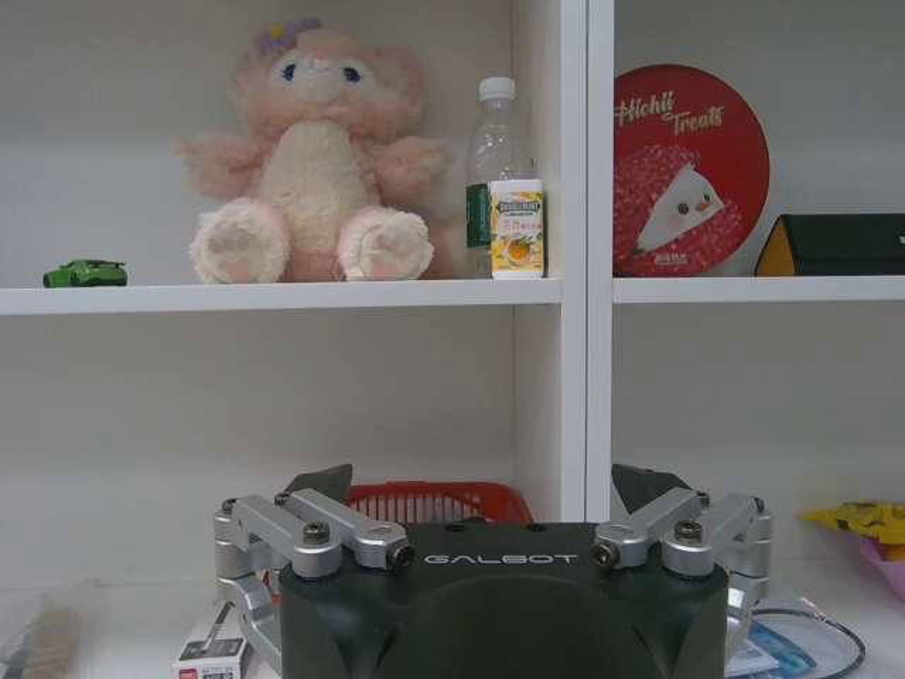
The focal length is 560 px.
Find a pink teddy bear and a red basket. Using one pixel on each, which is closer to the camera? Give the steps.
Pink teddy bear: pixel (328, 105), depth: about 50.6 cm
Red basket: pixel (416, 501), depth: about 64.4 cm
Depths: 50.6 < 64.4
Answer: pink teddy bear
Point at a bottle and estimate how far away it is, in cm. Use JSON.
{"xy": [498, 154], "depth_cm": 48.4}
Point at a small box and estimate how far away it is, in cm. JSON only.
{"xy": [215, 651], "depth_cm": 48.9}
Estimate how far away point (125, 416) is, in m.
0.634
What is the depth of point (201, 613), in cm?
59.0
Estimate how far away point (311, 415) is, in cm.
64.3
